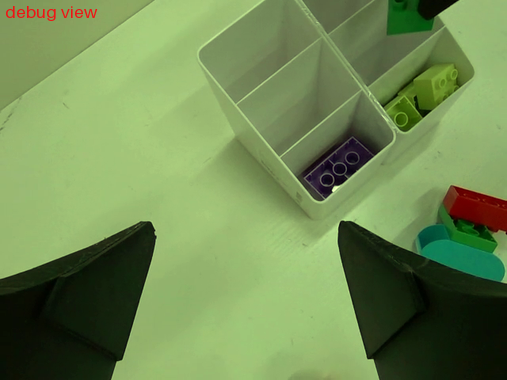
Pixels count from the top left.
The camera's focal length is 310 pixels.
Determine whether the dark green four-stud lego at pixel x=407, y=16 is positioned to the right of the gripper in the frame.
Yes
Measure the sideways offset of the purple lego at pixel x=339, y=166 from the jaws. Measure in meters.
0.09 metres right
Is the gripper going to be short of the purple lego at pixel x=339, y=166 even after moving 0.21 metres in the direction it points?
No
